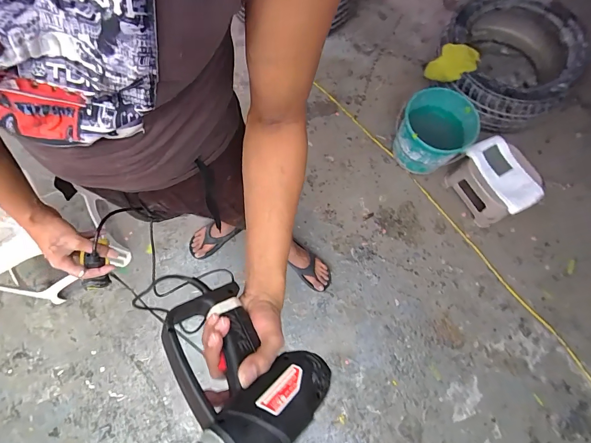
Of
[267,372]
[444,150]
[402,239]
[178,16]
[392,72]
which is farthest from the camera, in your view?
[392,72]

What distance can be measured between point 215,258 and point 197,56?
3.871ft

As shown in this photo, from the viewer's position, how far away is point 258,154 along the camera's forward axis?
0.432m

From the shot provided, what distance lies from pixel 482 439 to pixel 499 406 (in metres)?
0.131

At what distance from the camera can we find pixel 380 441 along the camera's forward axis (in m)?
1.212

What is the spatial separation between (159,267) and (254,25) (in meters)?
1.277

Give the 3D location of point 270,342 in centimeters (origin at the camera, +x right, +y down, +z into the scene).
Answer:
(-2.8, 13.5, 37.2)

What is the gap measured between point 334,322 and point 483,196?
762 mm

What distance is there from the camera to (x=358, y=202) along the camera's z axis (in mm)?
1482

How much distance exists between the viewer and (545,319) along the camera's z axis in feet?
4.204

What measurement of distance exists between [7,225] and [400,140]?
1401 millimetres

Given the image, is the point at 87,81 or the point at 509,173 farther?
the point at 509,173

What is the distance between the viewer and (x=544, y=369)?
1193 millimetres

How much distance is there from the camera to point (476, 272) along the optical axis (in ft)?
4.512

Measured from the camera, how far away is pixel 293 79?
0.348 meters

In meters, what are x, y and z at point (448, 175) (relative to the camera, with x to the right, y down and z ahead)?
(0.680, -0.206, 1.495)

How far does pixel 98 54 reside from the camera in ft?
0.823

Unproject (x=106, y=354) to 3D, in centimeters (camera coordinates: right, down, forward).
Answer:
(-74.3, 52.4, 131.9)

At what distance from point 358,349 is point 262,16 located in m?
1.252

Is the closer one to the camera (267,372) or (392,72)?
(267,372)

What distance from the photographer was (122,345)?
133.2cm

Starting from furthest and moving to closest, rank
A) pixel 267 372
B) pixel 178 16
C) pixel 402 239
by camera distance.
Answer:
pixel 402 239, pixel 267 372, pixel 178 16
